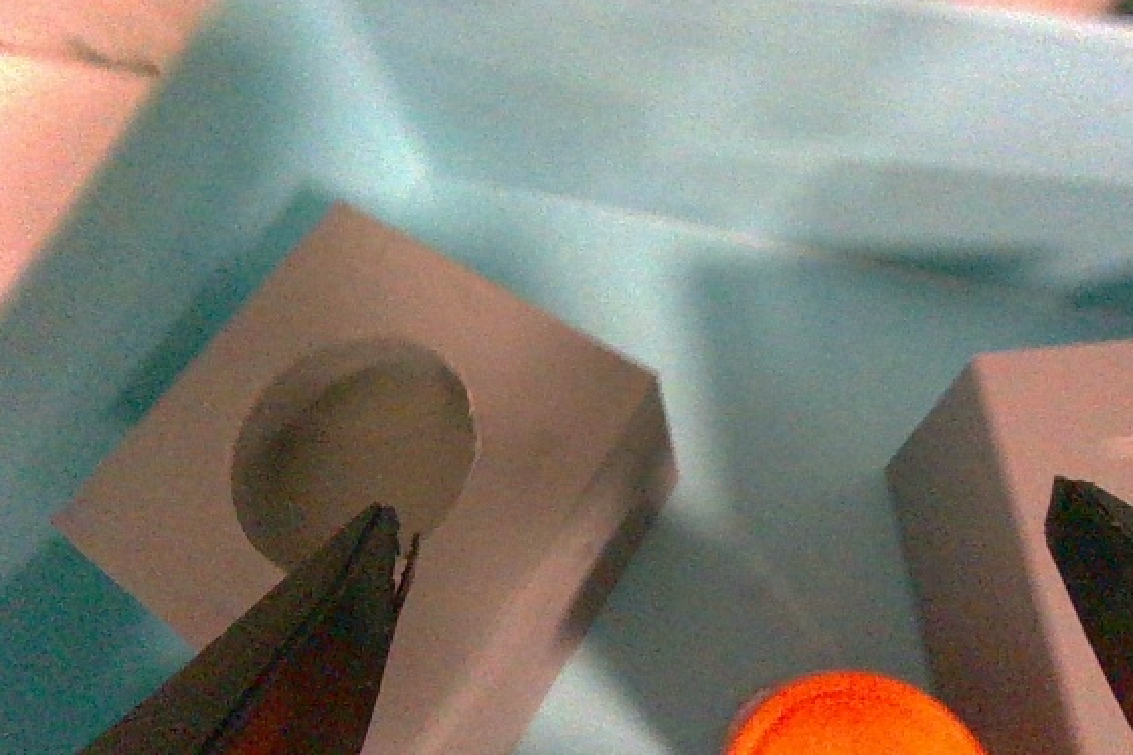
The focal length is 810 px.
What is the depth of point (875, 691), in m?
0.143
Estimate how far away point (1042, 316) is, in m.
0.259
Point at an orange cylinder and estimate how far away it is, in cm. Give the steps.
Position in the image: (860, 749)
Opposite edges: (731, 738), (976, 738)
Span in the image = 976 - 731 = 245 px
Real span ~ 4.3 cm
Depth = focal length * real span / span in the image = 810 * 4.3 / 245 = 14.2 cm
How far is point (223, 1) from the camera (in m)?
0.205
